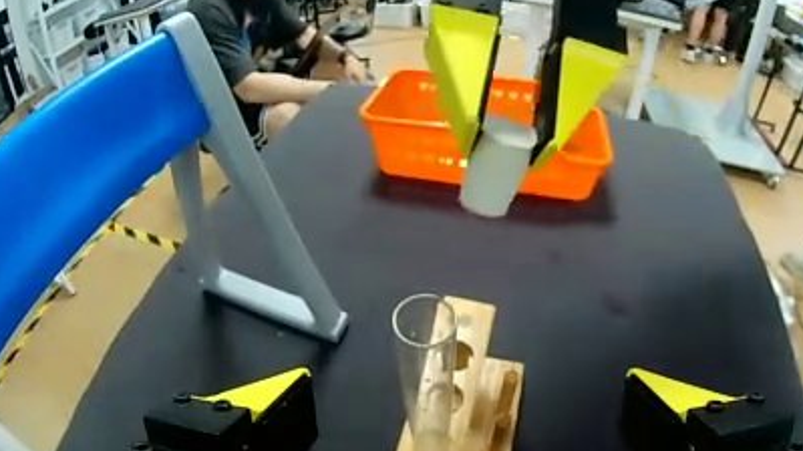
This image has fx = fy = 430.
Guess the length of the stopper @ (500, 162).
2.9 centimeters

What depth does the camera see the bench @ (647, 301) at?
39.8 centimeters

Looking at this photo, what's the depth of the stopper @ (500, 162)?
11.5 centimeters

How wide is the stopper @ (500, 162) from the gripper's point of view?
1.6 centimeters

